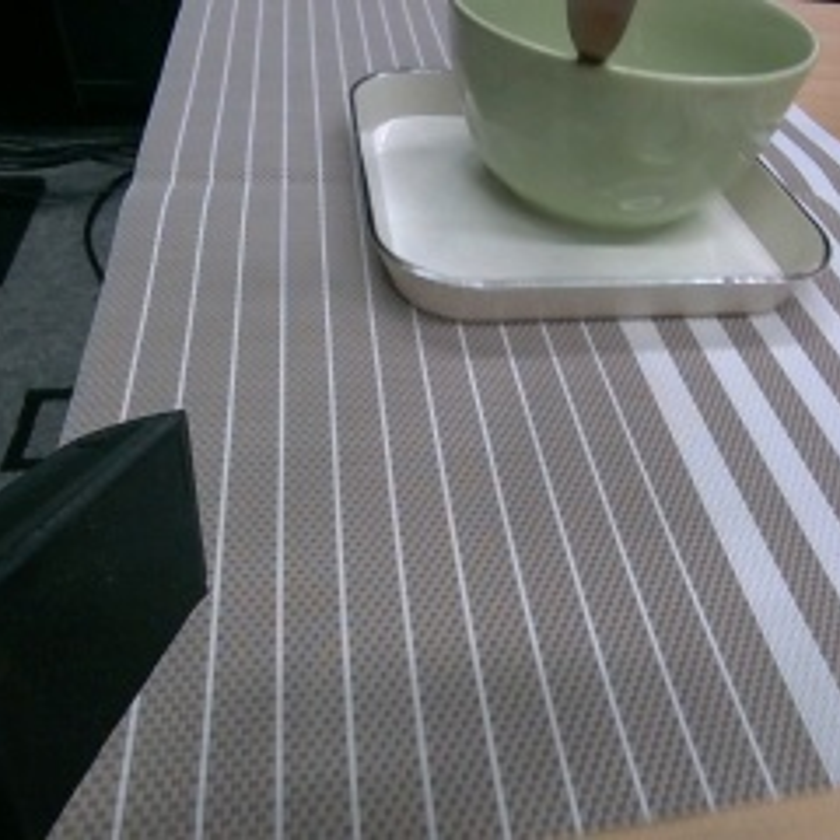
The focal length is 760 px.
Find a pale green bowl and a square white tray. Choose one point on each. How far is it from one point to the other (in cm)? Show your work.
Pale green bowl: pixel (614, 141), depth ~ 22.3 cm
Square white tray: pixel (488, 260), depth ~ 24.9 cm
Gap across the image ~ 4.8 cm
Depth gap = 24.9 - 22.3 = 2.6 cm
Total distance = sqrt(gap across the image**2 + depth gap**2) = sqrt(4.8**2 + 2.6**2) = 5.5 cm
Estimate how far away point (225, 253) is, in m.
0.241
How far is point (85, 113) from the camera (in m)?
1.424
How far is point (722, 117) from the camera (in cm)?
21.7
